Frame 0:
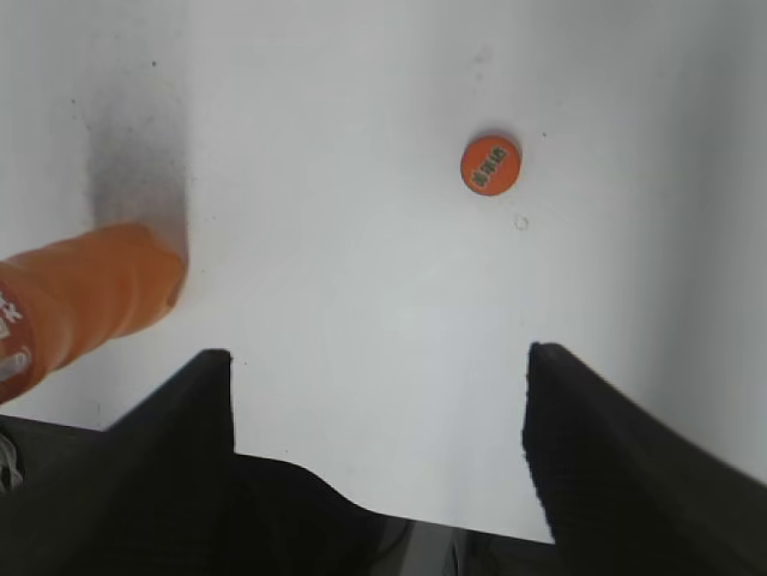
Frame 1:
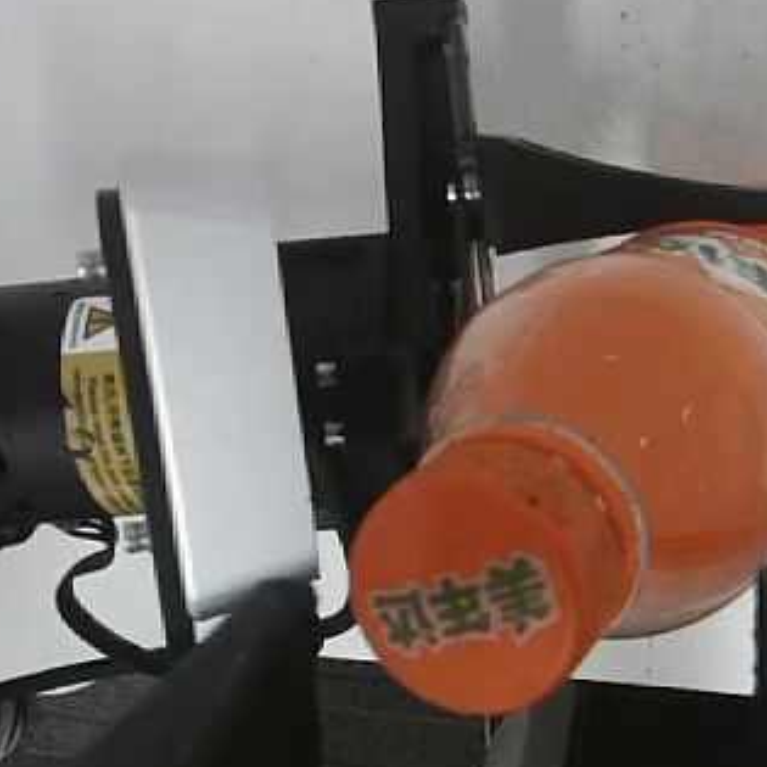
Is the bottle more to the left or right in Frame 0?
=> left
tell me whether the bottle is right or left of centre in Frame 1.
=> right
